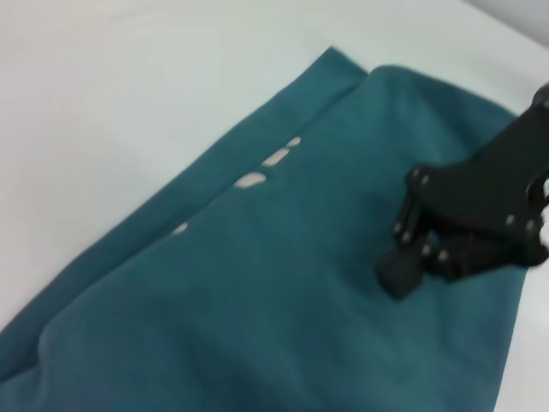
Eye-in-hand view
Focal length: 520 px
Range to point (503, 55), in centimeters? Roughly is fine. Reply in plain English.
Point (503, 55) sits 67 cm from the camera.

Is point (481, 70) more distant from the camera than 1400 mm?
No.

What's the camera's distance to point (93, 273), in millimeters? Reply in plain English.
The range from the camera to point (93, 273) is 290 mm.

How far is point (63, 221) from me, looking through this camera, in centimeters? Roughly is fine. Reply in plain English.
The estimated depth of point (63, 221) from the camera is 32 cm.

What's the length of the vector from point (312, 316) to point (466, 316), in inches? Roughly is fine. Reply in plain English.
The vector from point (312, 316) to point (466, 316) has a length of 4 in.

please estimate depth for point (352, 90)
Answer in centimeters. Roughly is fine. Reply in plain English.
The camera is separated from point (352, 90) by 48 cm.

